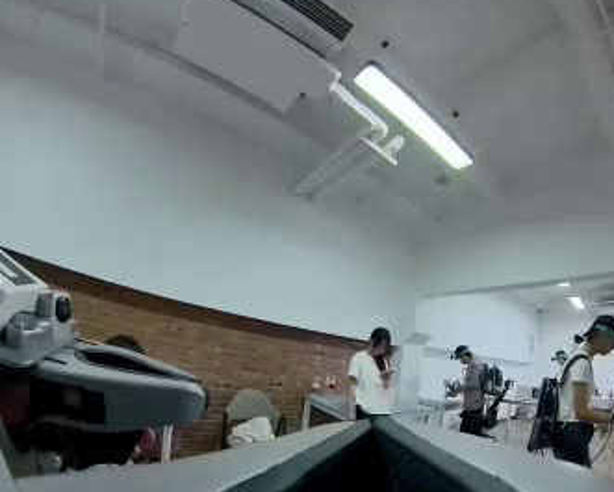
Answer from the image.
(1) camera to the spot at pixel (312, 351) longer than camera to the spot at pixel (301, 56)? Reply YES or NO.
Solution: YES
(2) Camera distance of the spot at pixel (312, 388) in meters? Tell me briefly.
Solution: Roughly 2.77 m.
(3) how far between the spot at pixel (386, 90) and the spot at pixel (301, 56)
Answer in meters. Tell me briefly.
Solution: Just about 0.58 m.
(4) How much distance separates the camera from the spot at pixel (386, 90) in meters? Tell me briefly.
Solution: The camera is 1.70 m from the spot at pixel (386, 90).
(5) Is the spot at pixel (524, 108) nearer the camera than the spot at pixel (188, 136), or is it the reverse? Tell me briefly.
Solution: The spot at pixel (524, 108) is nearer.
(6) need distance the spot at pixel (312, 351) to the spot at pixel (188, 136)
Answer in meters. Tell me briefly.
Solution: It comes to 2.49 m.
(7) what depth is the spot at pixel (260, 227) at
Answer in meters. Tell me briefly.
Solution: The spot at pixel (260, 227) sits about 2.81 m away.
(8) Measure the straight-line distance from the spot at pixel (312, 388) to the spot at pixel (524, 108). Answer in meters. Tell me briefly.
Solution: About 3.49 m, straight-line.
